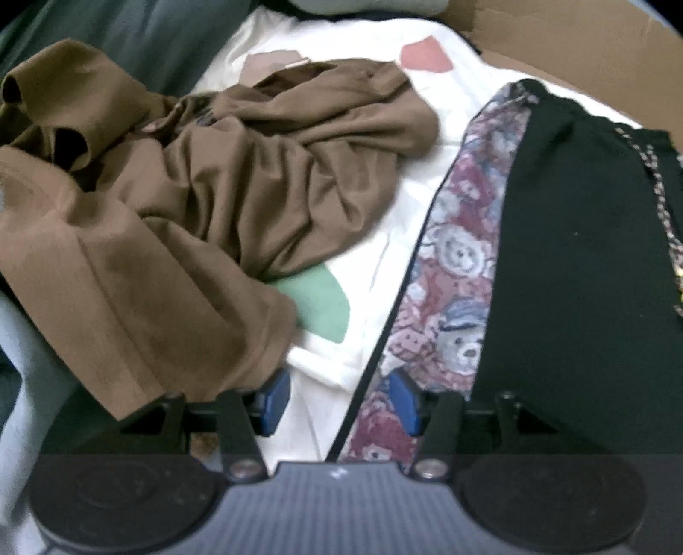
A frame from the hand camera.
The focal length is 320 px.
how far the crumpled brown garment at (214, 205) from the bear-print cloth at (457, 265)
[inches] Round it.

6 in.

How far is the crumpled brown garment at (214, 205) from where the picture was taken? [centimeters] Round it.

18 cm.

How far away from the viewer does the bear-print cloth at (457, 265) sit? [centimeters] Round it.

19 cm.

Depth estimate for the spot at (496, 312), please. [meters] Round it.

0.18 m.

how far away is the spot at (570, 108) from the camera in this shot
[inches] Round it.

9 in.

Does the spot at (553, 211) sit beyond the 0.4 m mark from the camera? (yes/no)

No.

